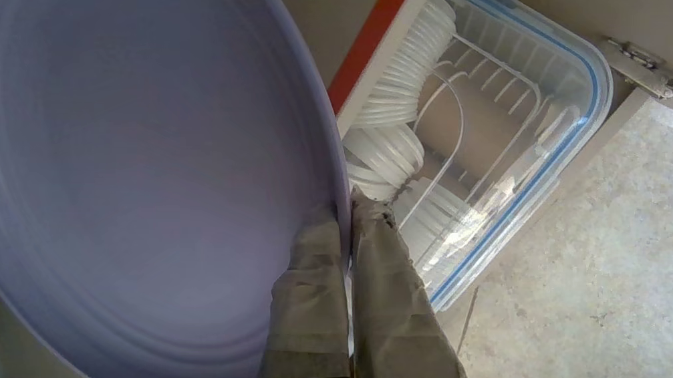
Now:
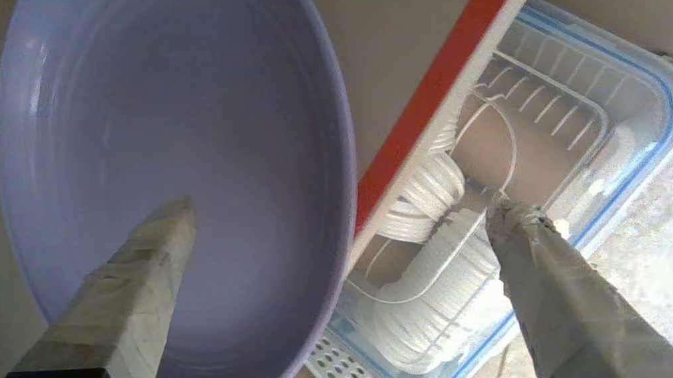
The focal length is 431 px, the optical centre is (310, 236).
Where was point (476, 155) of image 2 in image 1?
[437, 129]
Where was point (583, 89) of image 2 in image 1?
[521, 67]
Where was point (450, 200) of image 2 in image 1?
[410, 169]
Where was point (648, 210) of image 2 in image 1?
[602, 185]
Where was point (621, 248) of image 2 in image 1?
[576, 221]
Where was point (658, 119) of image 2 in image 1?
[585, 96]
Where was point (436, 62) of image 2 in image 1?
[357, 39]
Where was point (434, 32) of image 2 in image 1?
[357, 14]
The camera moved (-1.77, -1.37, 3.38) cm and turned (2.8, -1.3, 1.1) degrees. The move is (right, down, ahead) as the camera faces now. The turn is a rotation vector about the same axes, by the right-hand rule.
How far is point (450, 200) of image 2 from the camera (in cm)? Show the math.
Match in image 1: (410, 169)
Lens distortion: small
Without the rotation = (410, 169) rotated by (-2.8, 1.3, -1.1) degrees = (419, 188)
Disparity in x = 419 - 450 = -31 px
Pixels from centre = 419 - 310 = 109 px
Depth = (focal length · move right - pixels from centre · move ahead) / disparity = (431 · (-1.77) - 109 · 3.38) / (-31) = (-762.87 - 368.42) / (-31) = -1131.29 / (-31) = 36.5 cm
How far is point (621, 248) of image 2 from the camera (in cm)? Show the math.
Match in image 1: (576, 221)
Lens distortion: small
Without the rotation = (576, 221) rotated by (-2.8, 1.3, -1.1) degrees = (589, 237)
Disparity in x = 589 - 621 = -32 px
Pixels from centre = 589 - 310 = 279 px
Depth = (focal length · move right - pixels from centre · move ahead) / disparity = (431 · (-1.77) - 279 · 3.38) / (-32) = (-762.87 - 943.02) / (-32) = -1705.89 / (-32) = 53.3 cm
